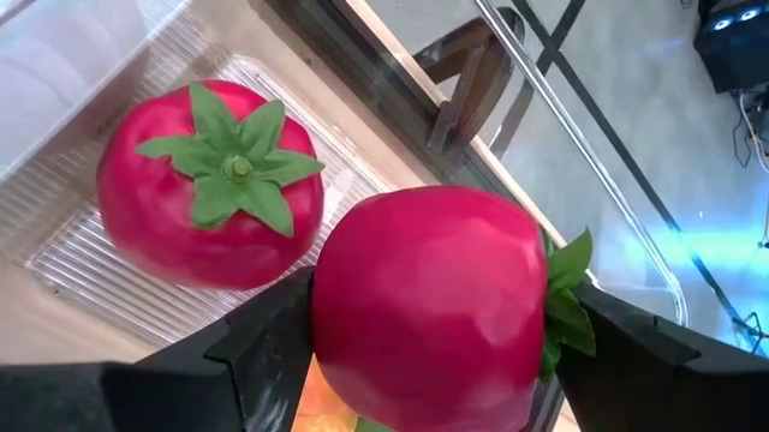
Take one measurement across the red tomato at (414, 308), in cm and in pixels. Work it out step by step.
Real span ≈ 5.2 cm
Edges: (310, 308), (544, 308)
Span in the image = 544 − 310 = 234 px
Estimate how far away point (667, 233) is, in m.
2.218
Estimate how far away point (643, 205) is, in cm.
207.7
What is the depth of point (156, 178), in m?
0.096
